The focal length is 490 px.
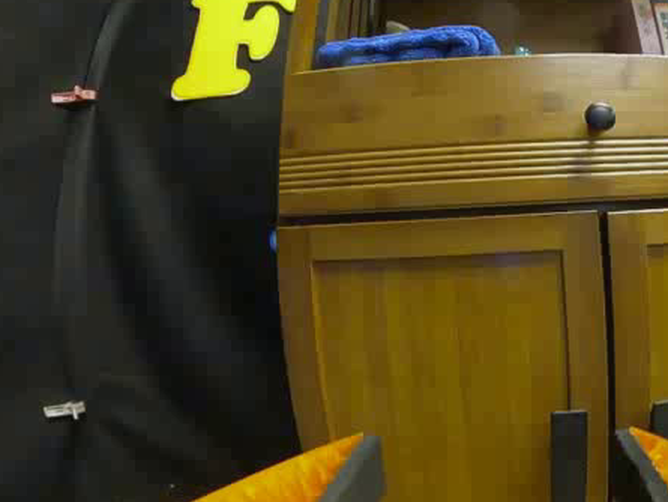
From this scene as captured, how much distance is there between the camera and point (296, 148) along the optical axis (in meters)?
0.434

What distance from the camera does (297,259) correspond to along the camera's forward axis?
1.412 ft

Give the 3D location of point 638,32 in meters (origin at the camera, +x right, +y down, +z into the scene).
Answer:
(0.438, -0.382, 0.546)

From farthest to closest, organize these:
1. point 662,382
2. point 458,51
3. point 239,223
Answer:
point 239,223 → point 458,51 → point 662,382

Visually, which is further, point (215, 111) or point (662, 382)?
point (215, 111)

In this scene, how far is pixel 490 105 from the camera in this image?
0.384 meters

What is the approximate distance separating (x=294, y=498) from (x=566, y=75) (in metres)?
0.414

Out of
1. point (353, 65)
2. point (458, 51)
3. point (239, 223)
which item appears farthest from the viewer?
point (239, 223)

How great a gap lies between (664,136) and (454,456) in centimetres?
38.4

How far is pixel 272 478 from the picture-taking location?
0.411ft

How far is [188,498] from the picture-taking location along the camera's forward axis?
38.27 inches

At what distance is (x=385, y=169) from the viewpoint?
1.337 feet

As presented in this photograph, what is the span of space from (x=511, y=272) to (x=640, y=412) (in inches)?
7.56

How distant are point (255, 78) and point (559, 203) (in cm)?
75.2

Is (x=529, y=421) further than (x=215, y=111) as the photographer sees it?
No

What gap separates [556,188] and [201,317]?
770 mm

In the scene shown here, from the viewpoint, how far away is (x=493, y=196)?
1.239ft

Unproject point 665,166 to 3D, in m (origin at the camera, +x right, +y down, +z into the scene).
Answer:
(0.276, -0.081, 0.329)

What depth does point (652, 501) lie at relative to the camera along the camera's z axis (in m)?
0.084

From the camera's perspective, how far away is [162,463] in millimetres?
966

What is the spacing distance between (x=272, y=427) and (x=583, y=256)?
0.781 metres

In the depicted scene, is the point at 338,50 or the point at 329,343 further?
the point at 338,50

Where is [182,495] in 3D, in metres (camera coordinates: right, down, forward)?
(-0.413, 0.640, 0.972)
